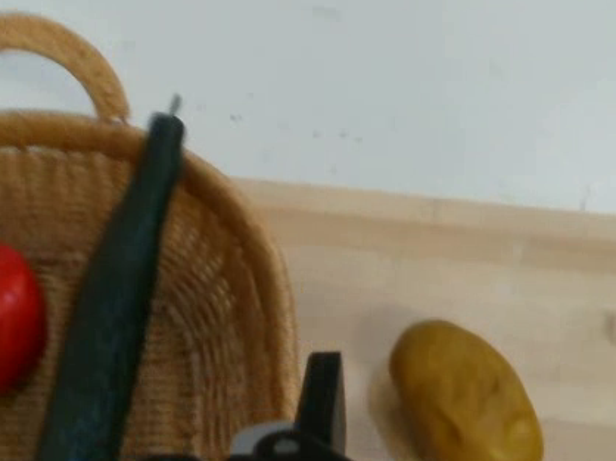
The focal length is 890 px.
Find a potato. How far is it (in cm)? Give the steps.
Position in the image: (464, 404)
Endpoints: (408, 432), (520, 383)
Span in pixels = √((520 - 408)² + (432 - 383)²) = 122 px
Real span ≈ 5.9 cm
Distance from the camera = focal length · real span / span in pixels = 890 · 5.9 / 122 = 43.0 cm
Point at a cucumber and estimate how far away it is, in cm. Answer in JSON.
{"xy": [98, 357], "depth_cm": 39.1}
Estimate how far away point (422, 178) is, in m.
0.57
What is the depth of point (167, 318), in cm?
47.5
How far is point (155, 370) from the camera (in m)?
0.46
